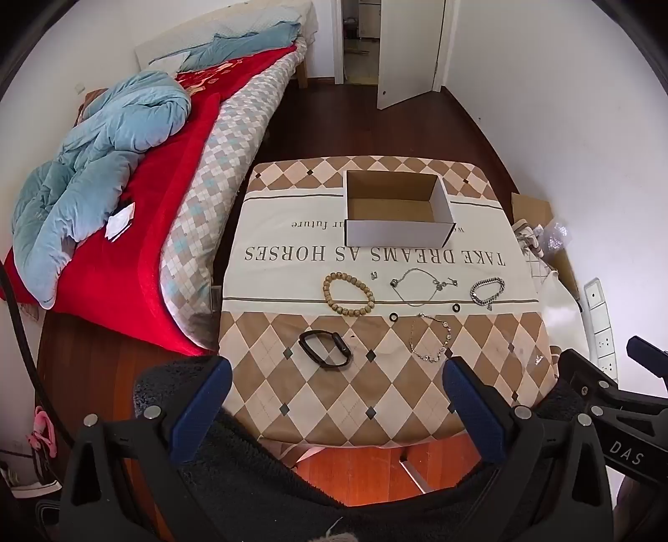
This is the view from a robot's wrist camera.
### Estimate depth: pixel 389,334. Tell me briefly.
0.37 m from the camera.

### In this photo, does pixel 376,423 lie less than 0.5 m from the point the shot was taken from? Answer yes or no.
yes

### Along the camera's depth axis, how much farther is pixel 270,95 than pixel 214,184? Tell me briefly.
0.28 m behind.

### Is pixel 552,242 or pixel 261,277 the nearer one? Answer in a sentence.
Pixel 261,277 is closer.

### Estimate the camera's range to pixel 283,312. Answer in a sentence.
The depth is 0.39 m.

